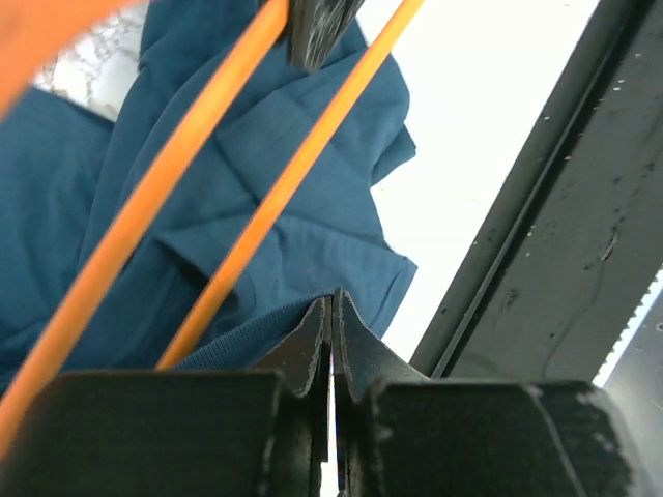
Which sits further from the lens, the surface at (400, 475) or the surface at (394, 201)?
the surface at (394, 201)

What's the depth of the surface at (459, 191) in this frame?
289 mm

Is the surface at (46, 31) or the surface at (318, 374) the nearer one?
the surface at (46, 31)

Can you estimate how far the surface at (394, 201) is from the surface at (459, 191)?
48 mm

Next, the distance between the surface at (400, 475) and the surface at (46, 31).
72 mm

